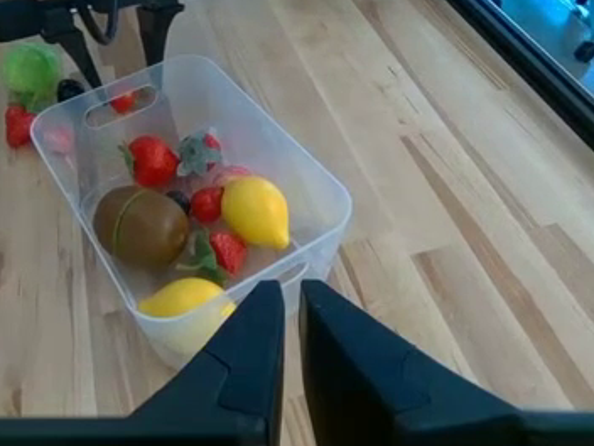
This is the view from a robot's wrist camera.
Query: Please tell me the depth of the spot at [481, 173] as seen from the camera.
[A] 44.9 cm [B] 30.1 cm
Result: [A] 44.9 cm
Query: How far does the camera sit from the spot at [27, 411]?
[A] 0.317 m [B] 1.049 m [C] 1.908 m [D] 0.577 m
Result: [A] 0.317 m
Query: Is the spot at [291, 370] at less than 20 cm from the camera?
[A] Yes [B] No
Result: [B] No
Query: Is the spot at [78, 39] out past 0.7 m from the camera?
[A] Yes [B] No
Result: [B] No
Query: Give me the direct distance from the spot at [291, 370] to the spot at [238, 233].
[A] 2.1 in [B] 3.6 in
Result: [B] 3.6 in
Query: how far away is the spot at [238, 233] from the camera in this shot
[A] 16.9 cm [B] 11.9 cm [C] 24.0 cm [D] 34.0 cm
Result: [D] 34.0 cm
